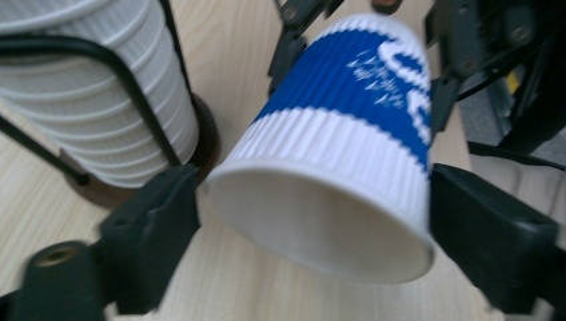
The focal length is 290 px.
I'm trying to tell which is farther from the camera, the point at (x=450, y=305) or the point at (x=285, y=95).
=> point at (x=450, y=305)
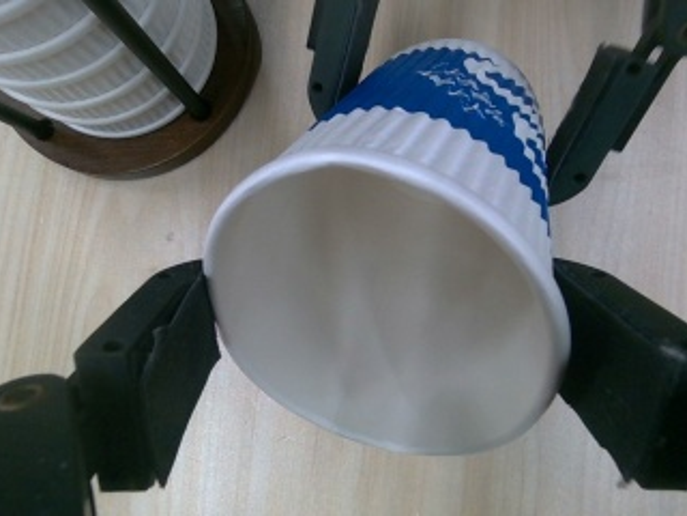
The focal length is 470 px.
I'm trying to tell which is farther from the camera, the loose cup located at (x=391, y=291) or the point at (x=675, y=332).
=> loose cup located at (x=391, y=291)
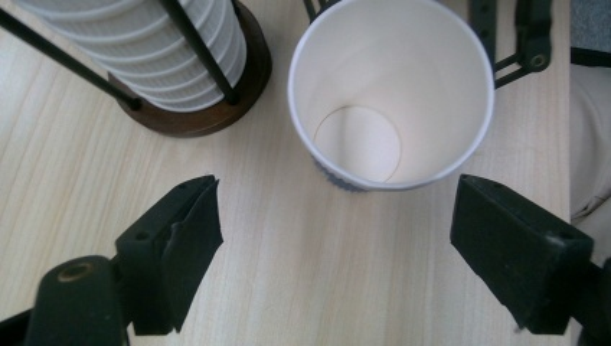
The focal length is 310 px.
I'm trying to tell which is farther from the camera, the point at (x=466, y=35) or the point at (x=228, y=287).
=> point at (x=228, y=287)
